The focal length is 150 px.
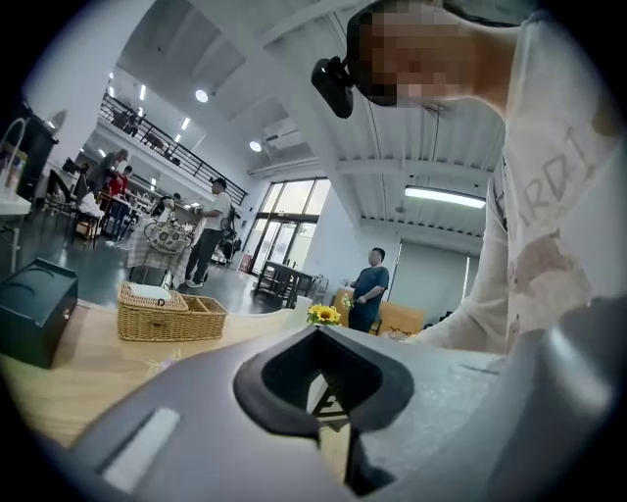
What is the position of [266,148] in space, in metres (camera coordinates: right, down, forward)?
(-1.951, -4.278, 5.248)

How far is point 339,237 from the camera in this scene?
3.993 m

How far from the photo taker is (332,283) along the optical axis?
145.14 inches

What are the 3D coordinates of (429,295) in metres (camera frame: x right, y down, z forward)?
(2.610, 0.992, 2.787)

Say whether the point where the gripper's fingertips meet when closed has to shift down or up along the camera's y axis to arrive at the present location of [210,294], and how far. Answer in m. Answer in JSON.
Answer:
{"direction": "down", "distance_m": 0.586}

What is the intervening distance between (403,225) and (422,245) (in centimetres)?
68.7

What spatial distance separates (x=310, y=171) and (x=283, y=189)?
1477 mm

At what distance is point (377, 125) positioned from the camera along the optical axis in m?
1.358

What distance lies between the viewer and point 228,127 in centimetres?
451.8

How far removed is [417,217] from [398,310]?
6.688 ft

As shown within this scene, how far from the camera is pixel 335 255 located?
12.756 ft

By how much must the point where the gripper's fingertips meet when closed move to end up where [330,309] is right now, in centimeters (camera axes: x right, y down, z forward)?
(7.3, 23.1, 59.0)

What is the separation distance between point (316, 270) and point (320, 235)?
100.5 cm

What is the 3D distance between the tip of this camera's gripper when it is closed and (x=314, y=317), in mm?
584

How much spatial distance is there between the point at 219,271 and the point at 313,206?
3.608 m

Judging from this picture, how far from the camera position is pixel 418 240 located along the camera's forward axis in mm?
3051

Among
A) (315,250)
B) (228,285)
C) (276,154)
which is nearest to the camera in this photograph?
(228,285)

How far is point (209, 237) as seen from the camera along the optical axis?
177.5 cm

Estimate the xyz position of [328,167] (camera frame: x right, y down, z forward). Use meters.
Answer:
(0.218, -1.279, 2.051)

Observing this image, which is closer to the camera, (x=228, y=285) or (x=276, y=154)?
(x=228, y=285)

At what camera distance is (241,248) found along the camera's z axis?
18.865ft

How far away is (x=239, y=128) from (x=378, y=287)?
7259 millimetres

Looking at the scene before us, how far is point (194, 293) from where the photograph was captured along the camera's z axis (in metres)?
1.660

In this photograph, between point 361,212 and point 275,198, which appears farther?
point 275,198

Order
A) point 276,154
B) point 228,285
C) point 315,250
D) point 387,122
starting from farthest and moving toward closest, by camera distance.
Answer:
1. point 276,154
2. point 315,250
3. point 228,285
4. point 387,122

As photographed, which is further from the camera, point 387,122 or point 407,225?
point 407,225

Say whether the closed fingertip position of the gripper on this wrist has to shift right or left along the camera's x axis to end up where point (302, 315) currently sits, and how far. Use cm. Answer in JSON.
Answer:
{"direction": "left", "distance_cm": 5.2}
